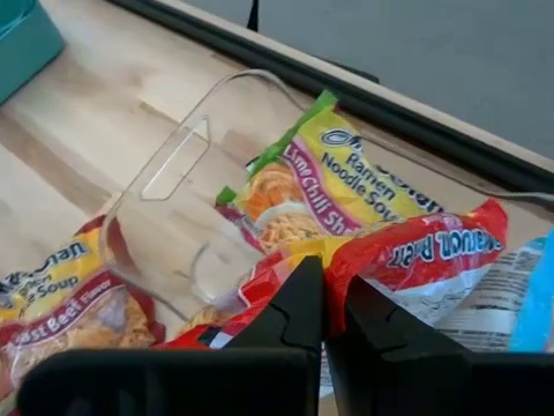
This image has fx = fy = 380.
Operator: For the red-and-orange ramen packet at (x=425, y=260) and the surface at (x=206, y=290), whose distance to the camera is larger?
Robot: surface at (x=206, y=290)
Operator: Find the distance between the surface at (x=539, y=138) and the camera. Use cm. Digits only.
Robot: 124.2
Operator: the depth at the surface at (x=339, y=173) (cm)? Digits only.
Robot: 22.1
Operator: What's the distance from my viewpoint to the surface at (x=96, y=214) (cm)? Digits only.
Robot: 37.6
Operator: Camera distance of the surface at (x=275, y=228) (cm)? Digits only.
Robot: 22.5
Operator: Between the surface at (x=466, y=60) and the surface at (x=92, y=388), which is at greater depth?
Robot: surface at (x=466, y=60)
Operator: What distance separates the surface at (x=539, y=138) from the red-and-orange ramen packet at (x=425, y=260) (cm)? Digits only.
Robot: 143.7
